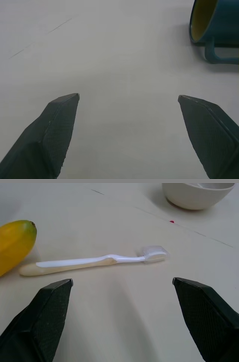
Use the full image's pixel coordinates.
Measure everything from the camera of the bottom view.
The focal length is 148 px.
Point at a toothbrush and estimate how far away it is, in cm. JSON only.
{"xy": [93, 261], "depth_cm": 17.8}
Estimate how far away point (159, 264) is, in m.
0.200
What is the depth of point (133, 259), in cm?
19.0
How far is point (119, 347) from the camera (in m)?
0.134
